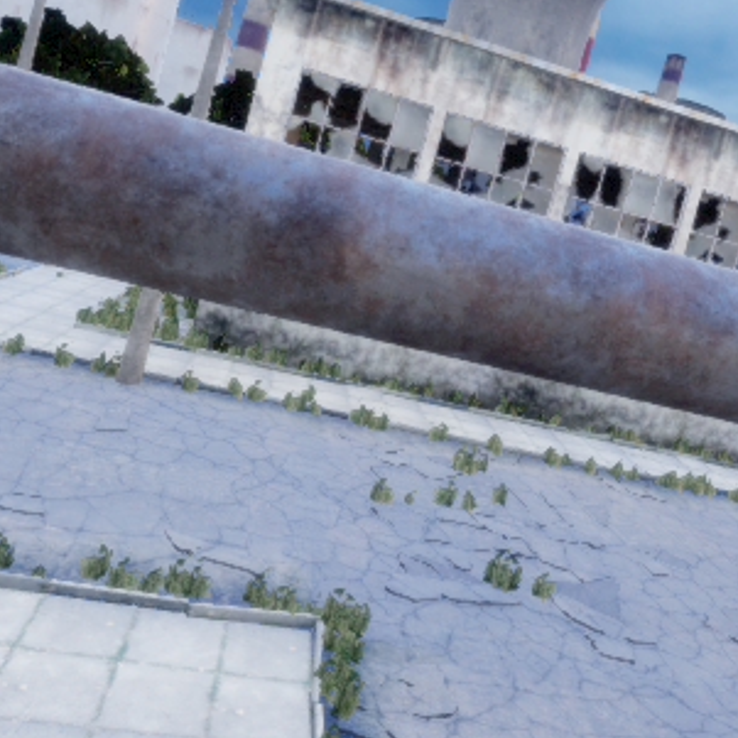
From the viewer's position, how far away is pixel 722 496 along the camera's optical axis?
66.7ft

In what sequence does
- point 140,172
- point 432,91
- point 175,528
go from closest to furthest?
1. point 140,172
2. point 175,528
3. point 432,91

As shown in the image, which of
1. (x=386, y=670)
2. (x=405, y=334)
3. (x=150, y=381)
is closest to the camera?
(x=405, y=334)

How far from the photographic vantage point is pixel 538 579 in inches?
487

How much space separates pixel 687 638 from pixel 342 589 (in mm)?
5688

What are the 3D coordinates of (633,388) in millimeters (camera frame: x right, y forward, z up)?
(959, 2768, -64)

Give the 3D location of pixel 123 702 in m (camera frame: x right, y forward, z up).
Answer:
(-2.23, 8.49, -3.06)

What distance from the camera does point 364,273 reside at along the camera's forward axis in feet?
8.20

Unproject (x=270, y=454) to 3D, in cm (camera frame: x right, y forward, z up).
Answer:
(-174, 1569, -149)

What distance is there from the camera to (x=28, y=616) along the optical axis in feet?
31.0

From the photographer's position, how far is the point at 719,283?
2704 millimetres

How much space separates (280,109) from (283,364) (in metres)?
6.93

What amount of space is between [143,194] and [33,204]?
1.00ft

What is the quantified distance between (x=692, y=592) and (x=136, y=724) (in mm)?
9703

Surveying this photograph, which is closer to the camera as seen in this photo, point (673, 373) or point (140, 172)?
point (140, 172)

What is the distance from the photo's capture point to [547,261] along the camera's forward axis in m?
2.57

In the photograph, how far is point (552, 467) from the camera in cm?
1926

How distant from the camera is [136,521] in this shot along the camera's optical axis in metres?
12.0

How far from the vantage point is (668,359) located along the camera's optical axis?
2660 millimetres

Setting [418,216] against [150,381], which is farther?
[150,381]

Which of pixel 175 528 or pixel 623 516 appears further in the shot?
pixel 623 516

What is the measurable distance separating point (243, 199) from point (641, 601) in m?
12.5

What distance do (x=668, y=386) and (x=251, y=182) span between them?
160cm
